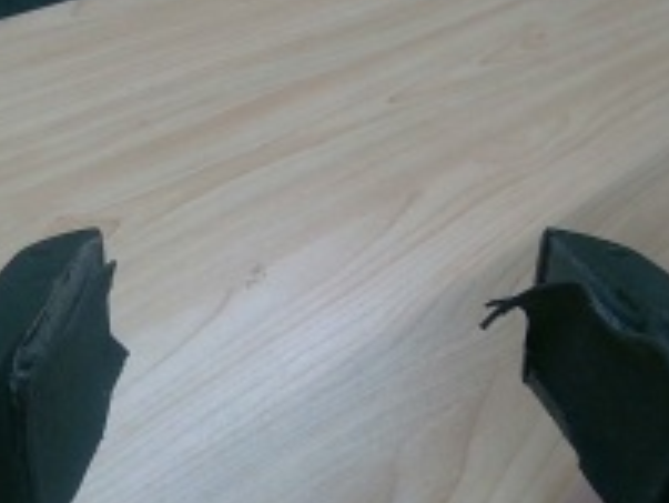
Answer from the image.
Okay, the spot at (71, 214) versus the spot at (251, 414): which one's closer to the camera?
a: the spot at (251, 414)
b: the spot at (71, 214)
a
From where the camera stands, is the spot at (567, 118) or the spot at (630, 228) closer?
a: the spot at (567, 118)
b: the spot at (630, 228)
b
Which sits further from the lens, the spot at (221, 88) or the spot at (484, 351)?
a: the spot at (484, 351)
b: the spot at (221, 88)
b
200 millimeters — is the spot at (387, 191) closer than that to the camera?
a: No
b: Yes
a
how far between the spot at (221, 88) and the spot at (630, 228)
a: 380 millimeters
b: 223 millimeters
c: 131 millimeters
b
